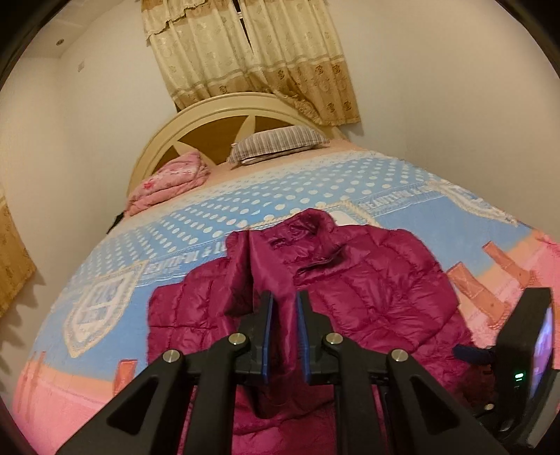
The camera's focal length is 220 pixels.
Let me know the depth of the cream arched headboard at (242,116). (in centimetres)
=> I'd say 136.5 centimetres.
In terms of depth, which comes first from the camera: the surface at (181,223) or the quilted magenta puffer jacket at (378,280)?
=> Should be the quilted magenta puffer jacket at (378,280).
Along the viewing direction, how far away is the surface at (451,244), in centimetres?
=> The depth is 32.1 centimetres.
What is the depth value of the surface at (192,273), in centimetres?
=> The depth is 37.9 centimetres.
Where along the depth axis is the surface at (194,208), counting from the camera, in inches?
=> Approximately 31.9 inches.
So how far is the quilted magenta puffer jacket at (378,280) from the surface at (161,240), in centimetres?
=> About 64.4 centimetres apart.
